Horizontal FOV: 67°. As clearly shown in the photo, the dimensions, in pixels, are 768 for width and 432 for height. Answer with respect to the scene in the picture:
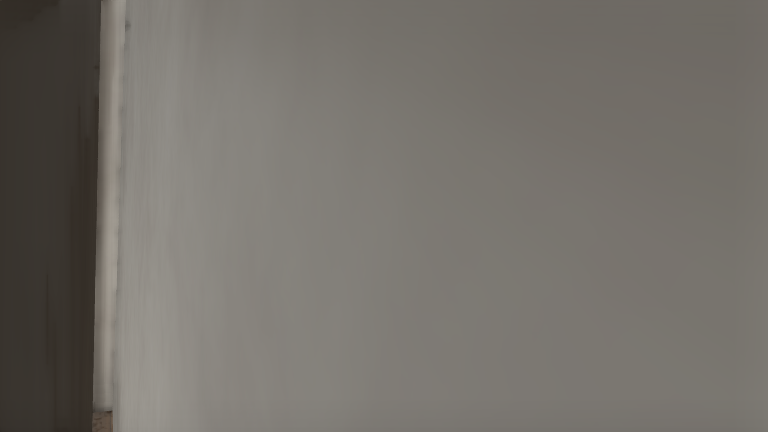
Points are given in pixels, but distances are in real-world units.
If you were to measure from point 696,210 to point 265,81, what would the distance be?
0.317 meters

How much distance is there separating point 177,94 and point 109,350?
2.780 meters

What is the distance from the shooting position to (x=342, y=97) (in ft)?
0.847

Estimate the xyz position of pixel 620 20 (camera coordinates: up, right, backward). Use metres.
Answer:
(0.040, 0.049, -0.121)

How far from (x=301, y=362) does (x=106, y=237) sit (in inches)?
116.85

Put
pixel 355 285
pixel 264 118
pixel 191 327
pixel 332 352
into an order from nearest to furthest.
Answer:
1. pixel 355 285
2. pixel 332 352
3. pixel 264 118
4. pixel 191 327

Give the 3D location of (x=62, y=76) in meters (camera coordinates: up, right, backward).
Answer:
(0.015, -0.034, -0.062)

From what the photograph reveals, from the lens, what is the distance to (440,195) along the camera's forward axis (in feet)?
0.600

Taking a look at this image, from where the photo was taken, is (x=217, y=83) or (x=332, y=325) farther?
(x=217, y=83)

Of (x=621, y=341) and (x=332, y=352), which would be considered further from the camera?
(x=332, y=352)

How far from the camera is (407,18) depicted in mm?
205

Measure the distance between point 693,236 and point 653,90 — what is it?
2.9cm

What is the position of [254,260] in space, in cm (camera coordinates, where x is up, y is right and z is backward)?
(-3.0, -8.8, -39.6)

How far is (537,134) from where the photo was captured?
0.143 m

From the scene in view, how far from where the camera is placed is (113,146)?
280.8 centimetres

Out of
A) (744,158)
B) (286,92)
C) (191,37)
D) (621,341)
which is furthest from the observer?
(191,37)

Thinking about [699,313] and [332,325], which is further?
[332,325]

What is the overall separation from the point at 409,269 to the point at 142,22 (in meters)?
1.568

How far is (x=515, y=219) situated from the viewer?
15.0cm

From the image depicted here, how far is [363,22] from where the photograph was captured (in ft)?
0.784

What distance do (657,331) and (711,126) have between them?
39mm

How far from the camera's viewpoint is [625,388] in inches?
4.64

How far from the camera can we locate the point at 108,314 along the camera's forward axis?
3081 mm
